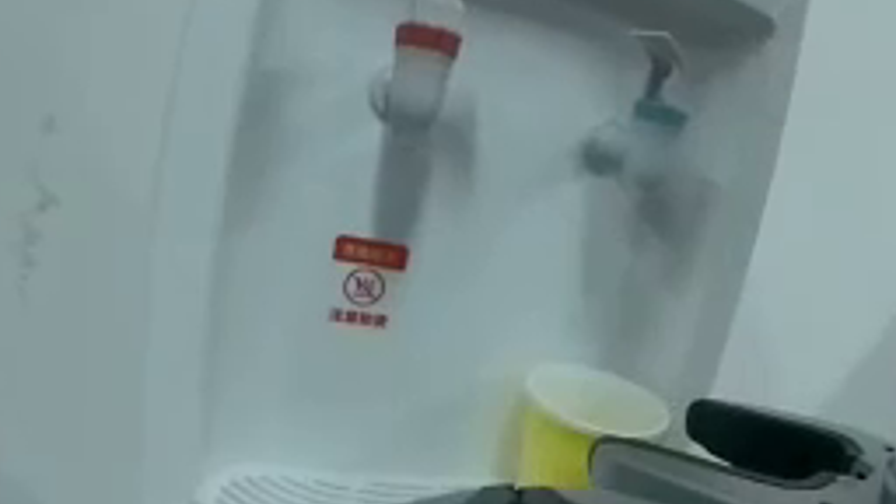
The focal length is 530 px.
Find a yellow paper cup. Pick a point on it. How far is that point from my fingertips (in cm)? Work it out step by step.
Where the fingertips would meet: at (544, 479), depth ~ 11.0 cm
Yellow paper cup: at (568, 407), depth ~ 25.0 cm
Forward = object depth - fingertip depth = 25.0 - 11.0 = 14.0 cm
Right of the fingertips ~ 2.2 cm
Down from the fingertips ~ 3.1 cm
Distance = sqrt(forward**2 + right**2 + down**2) = sqrt(14.0**2 + 2.2**2 + 3.1**2) = 14.5 cm
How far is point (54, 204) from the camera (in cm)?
37.8
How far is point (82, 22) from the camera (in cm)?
35.7
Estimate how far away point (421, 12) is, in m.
0.179
